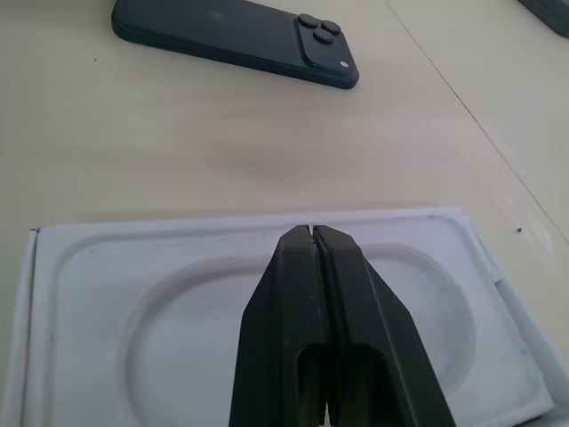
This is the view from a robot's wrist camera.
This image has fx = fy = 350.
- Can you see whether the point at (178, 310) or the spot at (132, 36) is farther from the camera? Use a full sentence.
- Comparing how far the point at (178, 310) and the spot at (132, 36) are from the camera, the farther is the spot at (132, 36).
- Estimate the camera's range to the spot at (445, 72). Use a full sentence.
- In camera coordinates, the spot at (445, 72) has a depth of 31.2 cm.
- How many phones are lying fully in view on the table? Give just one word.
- One
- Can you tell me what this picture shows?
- A black two-fingered gripper is held over a white tray with an oval outline in it, on a pale tabletop where a dark smartphone lies with its cameras facing up.
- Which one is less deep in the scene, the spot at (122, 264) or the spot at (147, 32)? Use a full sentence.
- Between the spot at (122, 264) and the spot at (147, 32), the lens is nearest to the spot at (122, 264).
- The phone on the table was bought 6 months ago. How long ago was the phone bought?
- 6 months ago
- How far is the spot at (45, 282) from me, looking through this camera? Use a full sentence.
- The distance between the lens and the spot at (45, 282) is 11.2 cm.
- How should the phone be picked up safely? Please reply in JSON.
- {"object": "phone", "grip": "hold gently by its two long side edges", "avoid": "pressing on the camera lenses or squeezing hard"}
